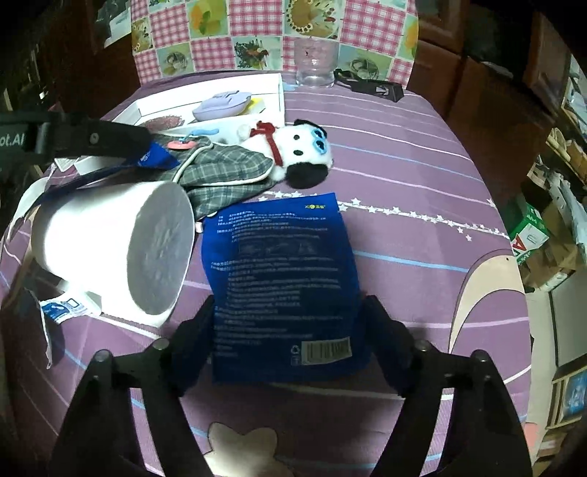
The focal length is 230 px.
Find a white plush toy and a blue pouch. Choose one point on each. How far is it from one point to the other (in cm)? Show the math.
White plush toy: at (300, 151), depth ≈ 15.9 cm
Blue pouch: at (280, 267), depth ≈ 12.5 cm
Difference in the image plane ≈ 8.3 cm
Depth difference = 15.9 - 12.5 = 3.4 cm
Total distance = √(difference in the image plane² + depth difference²) = √(8.3² + 3.4²) = 9.0 cm
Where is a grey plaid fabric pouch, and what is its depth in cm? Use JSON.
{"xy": [223, 176], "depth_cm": 14.0}
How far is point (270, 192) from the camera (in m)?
0.171
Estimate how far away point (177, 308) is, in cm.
11.8
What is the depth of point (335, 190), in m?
0.174
